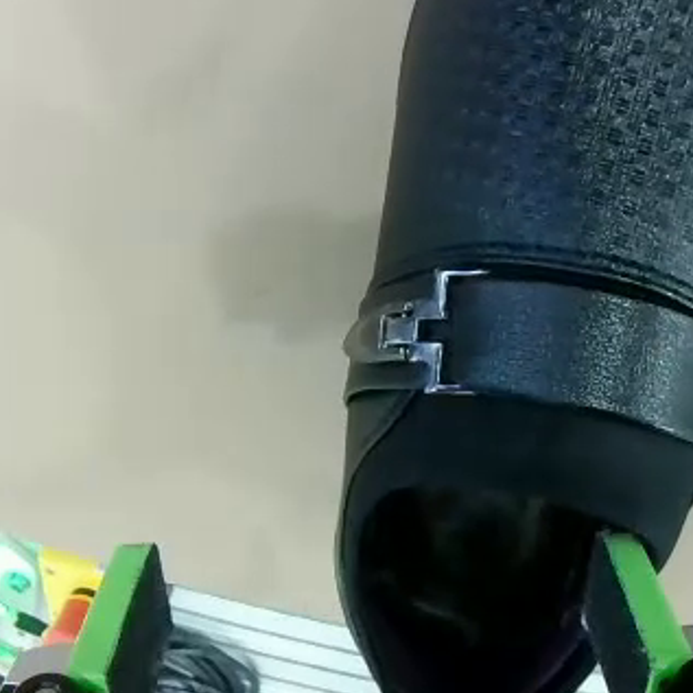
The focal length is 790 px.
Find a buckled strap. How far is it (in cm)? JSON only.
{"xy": [471, 335], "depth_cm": 14.4}
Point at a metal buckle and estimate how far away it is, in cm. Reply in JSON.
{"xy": [383, 337], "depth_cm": 15.9}
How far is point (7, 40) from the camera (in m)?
0.204
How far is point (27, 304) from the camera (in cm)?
25.3
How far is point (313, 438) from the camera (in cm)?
26.4
